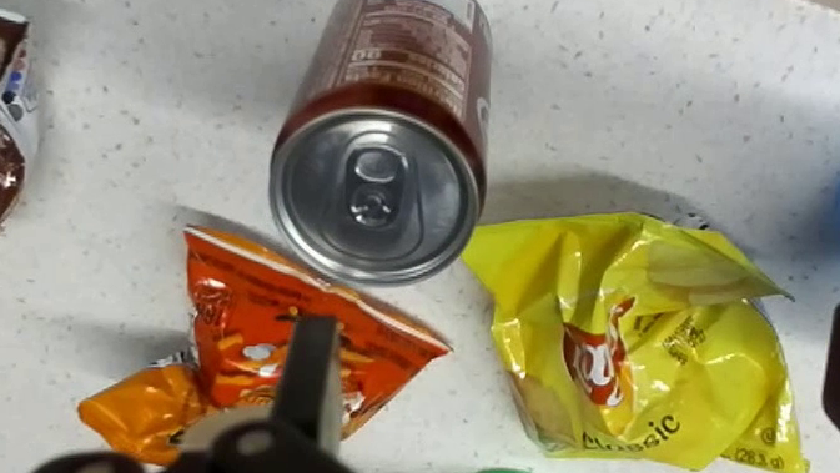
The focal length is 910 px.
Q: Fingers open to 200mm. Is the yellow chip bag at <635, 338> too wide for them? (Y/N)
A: N
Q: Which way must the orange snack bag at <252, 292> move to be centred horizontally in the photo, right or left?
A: right
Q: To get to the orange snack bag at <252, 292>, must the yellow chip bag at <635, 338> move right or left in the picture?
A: left
